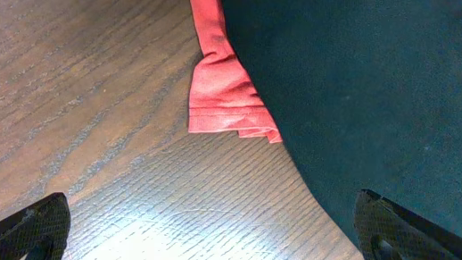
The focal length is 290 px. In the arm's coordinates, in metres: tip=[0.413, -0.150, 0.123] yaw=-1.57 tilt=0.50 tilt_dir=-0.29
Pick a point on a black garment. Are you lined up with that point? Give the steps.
Black garment: at (363, 25)
Where the gripper would land: (183, 162)
Error right in the picture ≈ 0.147 m
Error up in the picture ≈ 0.113 m
Picture right, in the arm's axes = (cos(yaw), sin(yaw)) = (cos(-1.57), sin(-1.57)) = (0.001, -1.000)
Picture up, in the arm's axes = (-sin(yaw), cos(yaw)) = (1.000, 0.001)
Move = error right * picture right + error up * picture up = 0.147 * (0.001, -1.000) + 0.113 * (1.000, 0.001) = (0.113, -0.147) m
Goal = tip + move = (0.413, -0.150) + (0.113, -0.147) = (0.526, -0.297) m
Distance to move = sqrt(0.113^2 + (-0.147)^2) = 0.185 m
Lined up (within 0.02 m)? 0.185 >= 0.02, so no
